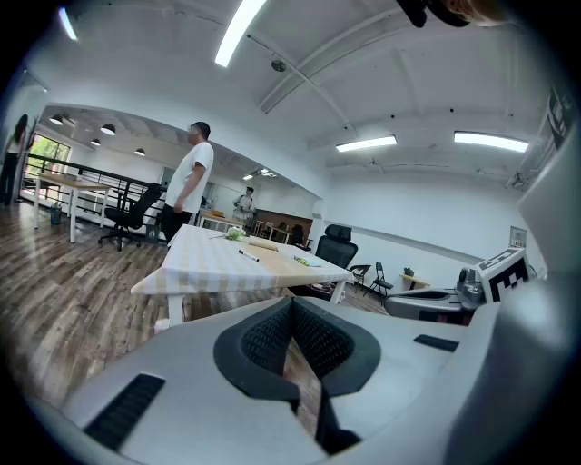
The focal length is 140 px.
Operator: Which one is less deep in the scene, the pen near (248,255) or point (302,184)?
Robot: the pen near (248,255)
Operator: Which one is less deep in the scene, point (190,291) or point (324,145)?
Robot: point (190,291)
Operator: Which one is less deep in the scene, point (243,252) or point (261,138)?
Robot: point (243,252)
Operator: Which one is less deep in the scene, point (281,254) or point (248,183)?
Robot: point (281,254)
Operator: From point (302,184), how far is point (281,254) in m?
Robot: 3.46 metres
